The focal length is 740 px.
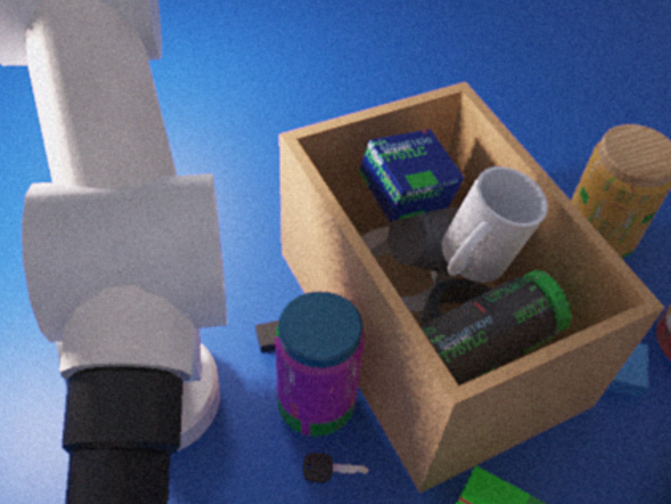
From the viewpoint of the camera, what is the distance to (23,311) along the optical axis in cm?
74.3

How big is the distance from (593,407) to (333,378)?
0.284 metres

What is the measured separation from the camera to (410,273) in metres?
0.793

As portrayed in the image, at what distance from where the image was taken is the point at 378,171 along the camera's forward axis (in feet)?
2.214

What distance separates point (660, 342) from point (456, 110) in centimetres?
31.9

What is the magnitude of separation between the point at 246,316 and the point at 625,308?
36.6cm

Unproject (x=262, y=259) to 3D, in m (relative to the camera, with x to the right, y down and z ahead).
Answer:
(-0.079, 0.008, 0.799)

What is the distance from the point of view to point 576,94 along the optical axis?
1.007m

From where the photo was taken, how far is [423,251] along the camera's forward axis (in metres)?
0.684

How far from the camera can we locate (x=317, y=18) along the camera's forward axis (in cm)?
108.1

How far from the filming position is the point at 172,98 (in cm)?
95.5

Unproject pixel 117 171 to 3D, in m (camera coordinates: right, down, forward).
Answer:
(-0.119, -0.044, 0.415)

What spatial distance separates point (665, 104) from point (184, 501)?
0.812 m

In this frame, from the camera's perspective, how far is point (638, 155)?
2.424 ft
